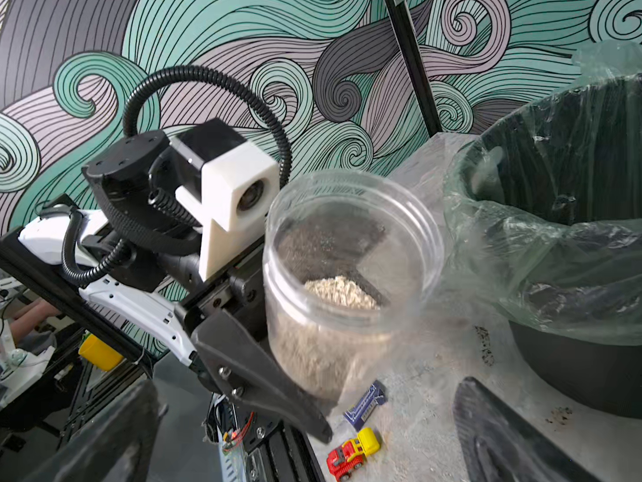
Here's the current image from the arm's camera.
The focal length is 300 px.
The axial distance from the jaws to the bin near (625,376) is 11.9 centimetres.
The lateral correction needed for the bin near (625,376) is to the right.
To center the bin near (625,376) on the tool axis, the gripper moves 28.7 centimetres to the right and 14.2 centimetres down.
